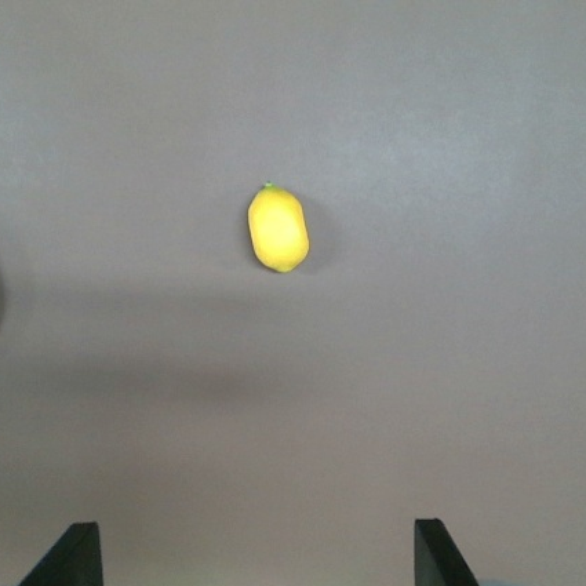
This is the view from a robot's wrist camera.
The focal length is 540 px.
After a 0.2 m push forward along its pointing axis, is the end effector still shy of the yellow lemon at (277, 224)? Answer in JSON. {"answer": true}
